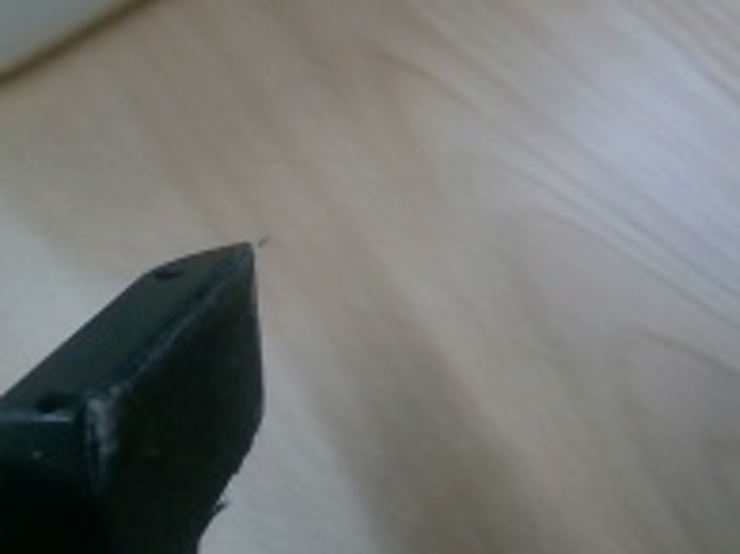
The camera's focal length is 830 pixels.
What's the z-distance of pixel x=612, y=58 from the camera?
Approximately 15.3 centimeters.

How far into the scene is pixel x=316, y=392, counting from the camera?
14.0 centimeters.

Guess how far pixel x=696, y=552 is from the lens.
Somewhere near 11.4 centimeters.

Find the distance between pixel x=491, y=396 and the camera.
About 13.2 centimeters from the camera.

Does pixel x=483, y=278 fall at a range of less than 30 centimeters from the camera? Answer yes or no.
Yes

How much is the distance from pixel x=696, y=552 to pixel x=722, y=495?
They're about 0.9 centimeters apart.

